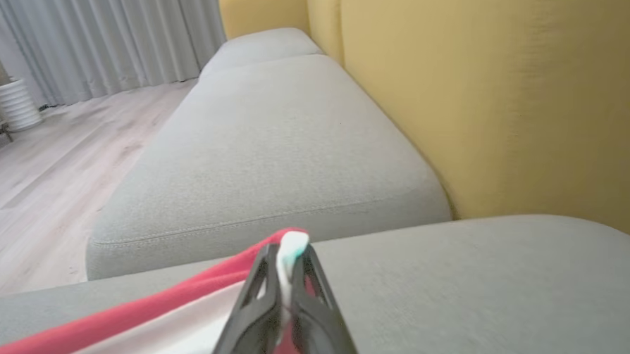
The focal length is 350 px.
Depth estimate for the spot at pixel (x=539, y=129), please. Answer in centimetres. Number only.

41.4

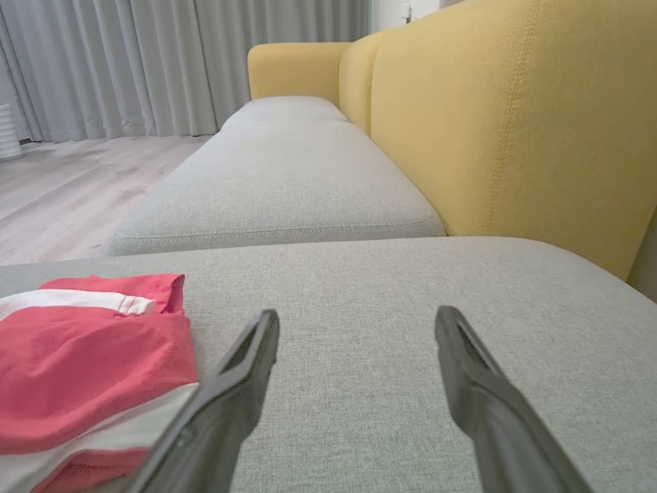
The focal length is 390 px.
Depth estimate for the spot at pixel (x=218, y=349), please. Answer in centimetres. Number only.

26.5

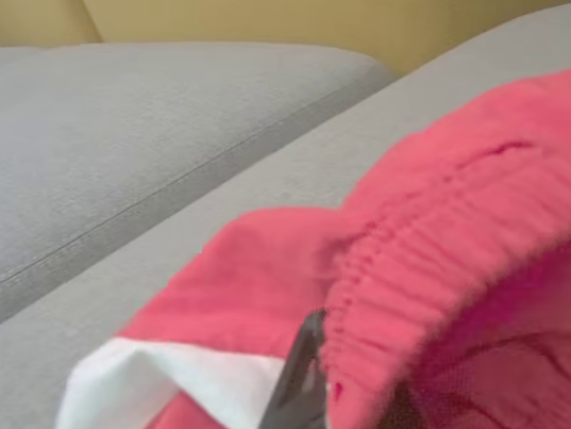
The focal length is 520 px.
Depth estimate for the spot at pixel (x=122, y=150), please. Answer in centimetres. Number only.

50.9

